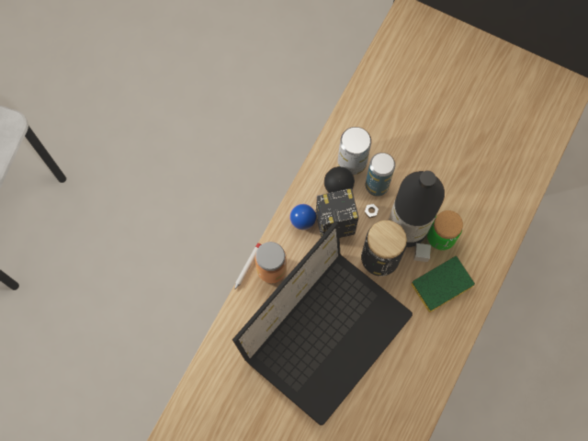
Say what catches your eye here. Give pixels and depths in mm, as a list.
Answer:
- box [337, 212]: 1758 mm
- ball [302, 217]: 1829 mm

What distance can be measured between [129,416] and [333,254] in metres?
1.121

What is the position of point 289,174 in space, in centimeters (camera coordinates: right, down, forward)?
(-1.4, -15.3, 284.0)

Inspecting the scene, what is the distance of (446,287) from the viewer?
1.813 metres

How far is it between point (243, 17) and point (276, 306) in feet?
5.251

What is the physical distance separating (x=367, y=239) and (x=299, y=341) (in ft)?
0.848

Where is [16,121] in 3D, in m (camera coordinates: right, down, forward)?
(-0.772, -0.274, 2.397)

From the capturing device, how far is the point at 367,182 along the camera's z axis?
186.8 cm

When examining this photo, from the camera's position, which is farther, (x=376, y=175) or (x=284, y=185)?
(x=284, y=185)

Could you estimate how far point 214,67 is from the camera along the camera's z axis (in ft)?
9.706

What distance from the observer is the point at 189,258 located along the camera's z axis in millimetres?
2753

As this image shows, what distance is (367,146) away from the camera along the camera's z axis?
180.6cm

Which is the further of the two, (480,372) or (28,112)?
(28,112)

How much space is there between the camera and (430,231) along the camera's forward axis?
1.824 meters

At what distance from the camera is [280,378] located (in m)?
1.769

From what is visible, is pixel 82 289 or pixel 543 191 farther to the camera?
pixel 82 289

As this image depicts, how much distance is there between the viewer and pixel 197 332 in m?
2.682

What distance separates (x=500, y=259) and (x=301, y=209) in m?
0.442
